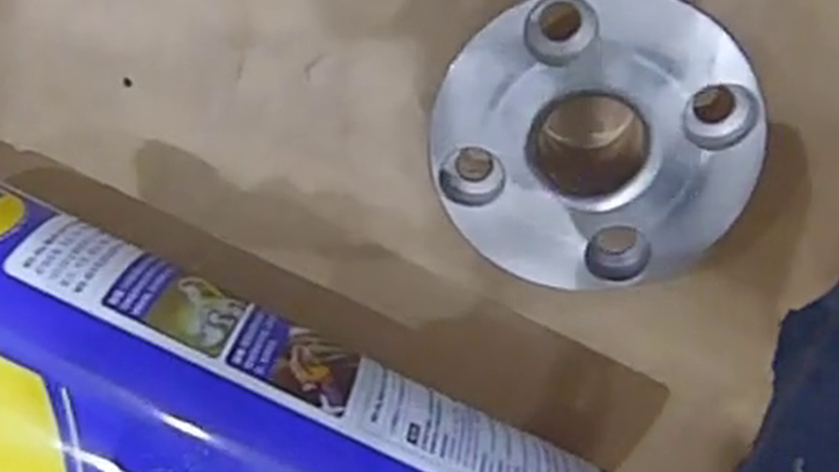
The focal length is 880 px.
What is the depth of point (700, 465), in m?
0.199
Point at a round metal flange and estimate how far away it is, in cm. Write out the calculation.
Location: (601, 133)
Endpoints: (430, 135), (766, 135)
Size in the image = 766 - 430 = 336 px
Physical size ≈ 5.6 cm
Depth = focal length × physical size / size in the image = 880 × 5.6 / 336 = 14.7 cm
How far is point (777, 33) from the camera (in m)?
0.155
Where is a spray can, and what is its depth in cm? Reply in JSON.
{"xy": [212, 456], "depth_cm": 15.3}
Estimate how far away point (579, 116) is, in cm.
15.2
